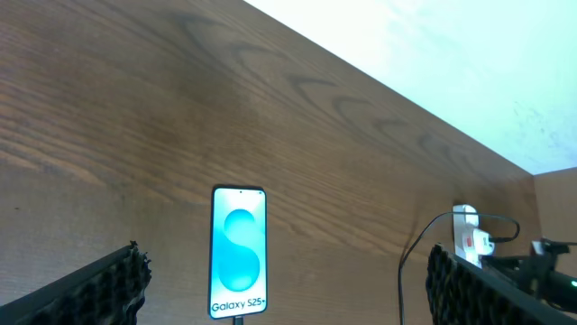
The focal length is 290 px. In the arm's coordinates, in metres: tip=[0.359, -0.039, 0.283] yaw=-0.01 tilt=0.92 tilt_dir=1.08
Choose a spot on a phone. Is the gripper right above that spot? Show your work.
Phone: pixel (237, 269)
Where the gripper would land: (155, 262)
Gap right in the image ~ 0.096 m
Gap up in the image ~ -0.008 m
Image right, in the arm's axes = (cos(yaw), sin(yaw)) = (cos(-0.01), sin(-0.01)) = (1.000, -0.010)
Image up, in the arm's axes = (-sin(yaw), cos(yaw)) = (0.010, 1.000)
Move = gap right * image right + gap up * image up = 0.096 * (1.000, -0.010) + (-0.008) * (0.010, 1.000) = (0.096, -0.009) m
Target = tip + move = (0.359, -0.039) + (0.096, -0.009) = (0.455, -0.048) m
Distance to move = sqrt(0.096**2 + (-0.009)**2) = 0.096 m
Lined up (within 0.02 m)? 0.096 >= 0.02, so no
